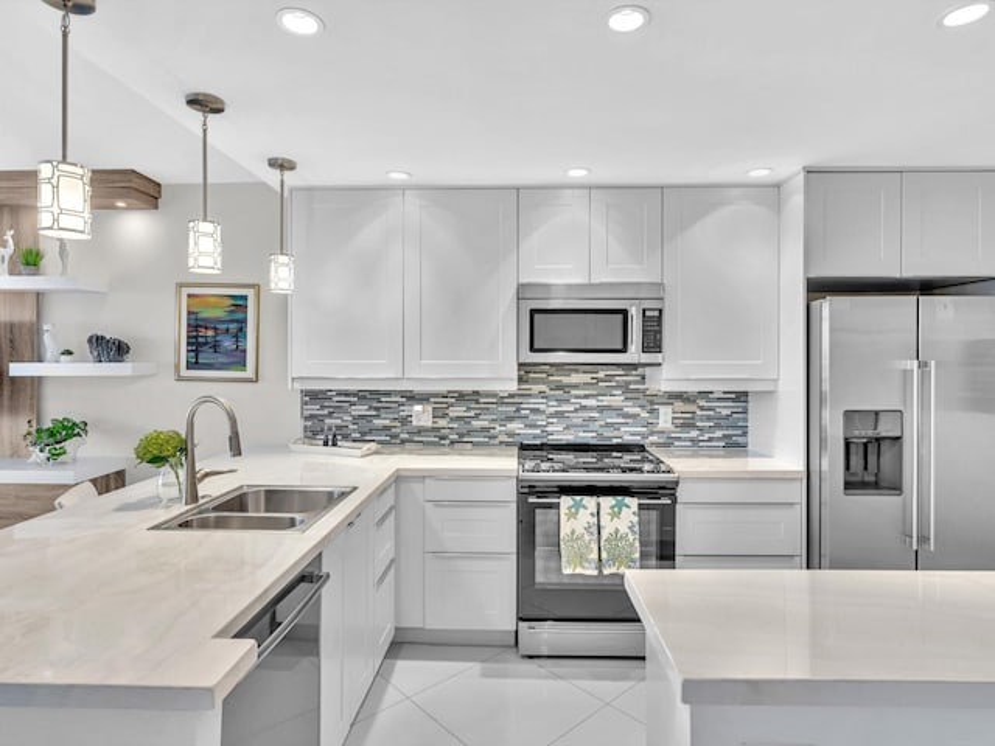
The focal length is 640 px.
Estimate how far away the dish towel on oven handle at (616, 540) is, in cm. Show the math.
Endpoints: (618, 496), (620, 573)
True size ≈ 35.5 cm
Size in the image = √((620 - 618)² + (573 - 496)²) = 77 px
Distance from the camera = focal length · true size / size in the image = 640 · 35.5 / 77 = 295.1 cm
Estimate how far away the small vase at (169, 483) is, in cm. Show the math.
Endpoints: (167, 465), (170, 505)
True size ≈ 13.7 cm
Size in the image = √((170 - 167)² + (505 - 465)²) = 40 px
Distance from the camera = focal length · true size / size in the image = 640 · 13.7 / 40 = 219.2 cm
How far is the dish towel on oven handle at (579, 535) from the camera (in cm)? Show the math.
Endpoints: (578, 496), (579, 574)
True size ≈ 35.9 cm
Size in the image = √((579 - 578)² + (574 - 496)²) = 78 px
Distance from the camera = focal length · true size / size in the image = 640 · 35.9 / 78 = 294.6 cm
